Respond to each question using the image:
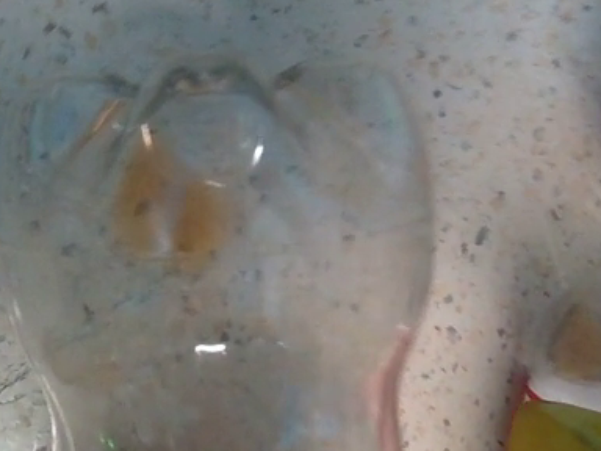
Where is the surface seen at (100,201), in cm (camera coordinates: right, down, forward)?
(-4.3, -0.5, 12.8)

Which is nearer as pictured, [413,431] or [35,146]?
[35,146]

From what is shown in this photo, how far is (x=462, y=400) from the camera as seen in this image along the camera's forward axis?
179 millimetres

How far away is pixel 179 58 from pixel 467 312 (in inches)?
4.11

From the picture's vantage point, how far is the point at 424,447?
17.6 centimetres

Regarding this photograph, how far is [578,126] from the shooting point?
186 millimetres

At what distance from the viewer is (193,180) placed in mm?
135

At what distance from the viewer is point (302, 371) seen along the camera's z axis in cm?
15.6

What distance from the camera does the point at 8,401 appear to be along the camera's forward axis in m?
0.126

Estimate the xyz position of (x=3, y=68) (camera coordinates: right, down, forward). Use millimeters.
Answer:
(-61, -32, 118)

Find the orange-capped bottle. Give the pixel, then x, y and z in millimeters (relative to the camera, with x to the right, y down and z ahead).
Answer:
[216,241], at (-19, 4, 139)

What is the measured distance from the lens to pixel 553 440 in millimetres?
86

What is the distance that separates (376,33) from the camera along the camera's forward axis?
0.505 ft

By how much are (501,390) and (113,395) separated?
0.112m

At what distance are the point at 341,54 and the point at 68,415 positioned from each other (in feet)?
0.349

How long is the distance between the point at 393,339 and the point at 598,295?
0.239 ft

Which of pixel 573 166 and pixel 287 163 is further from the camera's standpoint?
pixel 573 166

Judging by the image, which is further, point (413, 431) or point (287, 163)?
point (413, 431)
